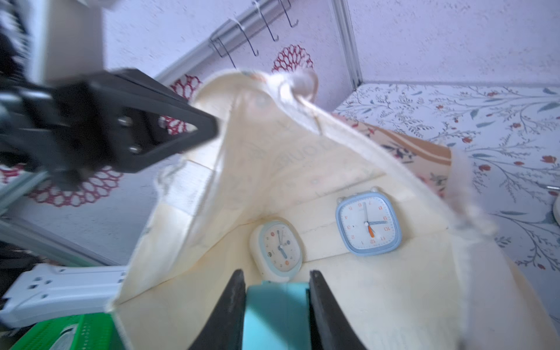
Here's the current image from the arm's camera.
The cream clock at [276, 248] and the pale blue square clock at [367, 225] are 15.1 cm apart.
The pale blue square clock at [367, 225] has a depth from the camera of 29.1 cm.
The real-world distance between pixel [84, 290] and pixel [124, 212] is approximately 30.0 cm.
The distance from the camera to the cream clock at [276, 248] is 33.7 cm.
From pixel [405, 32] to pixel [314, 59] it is 26.5 cm.
